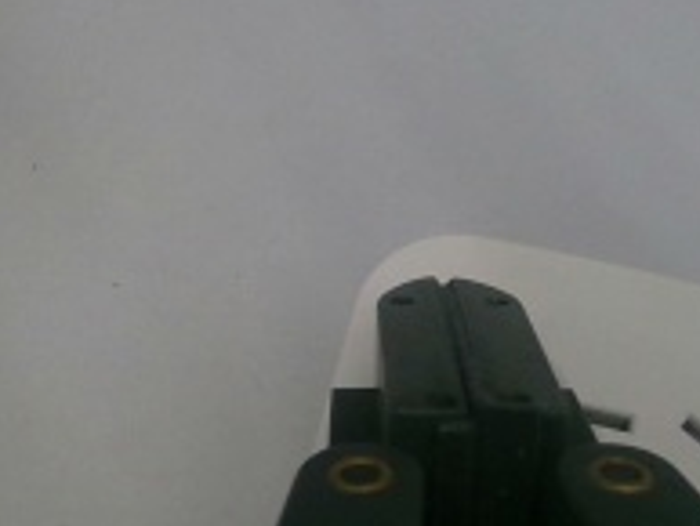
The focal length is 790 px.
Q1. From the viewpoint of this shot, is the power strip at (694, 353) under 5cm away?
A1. No

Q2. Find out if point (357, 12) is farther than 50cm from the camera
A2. No

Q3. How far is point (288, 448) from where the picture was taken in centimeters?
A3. 14

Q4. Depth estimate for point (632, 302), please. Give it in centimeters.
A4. 12

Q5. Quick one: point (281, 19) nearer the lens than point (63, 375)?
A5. No

